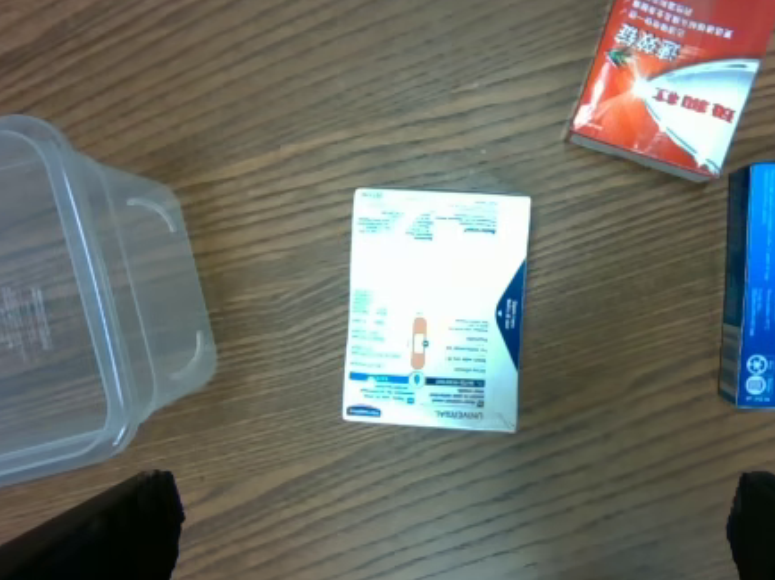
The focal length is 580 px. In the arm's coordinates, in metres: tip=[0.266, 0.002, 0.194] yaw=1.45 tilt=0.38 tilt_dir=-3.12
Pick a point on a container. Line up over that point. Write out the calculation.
Container: at (49, 339)
Going straight down, the gripper lands at: (468, 348)
Offset right in the picture: about -0.234 m
Offset up in the picture: about -0.005 m
Picture right, in the arm's axes = (cos(yaw), sin(yaw)) = (cos(1.45), sin(1.45)) = (0.121, 0.993)
Picture up, in the arm's axes = (-sin(yaw), cos(yaw)) = (-0.993, 0.121)
Move = offset right * picture right + offset up * picture up = -0.234 * (0.121, 0.993) + (-0.005) * (-0.993, 0.121) = (-0.023, -0.233) m
New position = tip + move = (0.266, 0.002) + (-0.023, -0.233) = (0.243, -0.231) m
Distance to move = sqrt((-0.023)^2 + (-0.233)^2) = 0.234 m
Lined up already (within 0.02 m)? 0.234 >= 0.02, so no
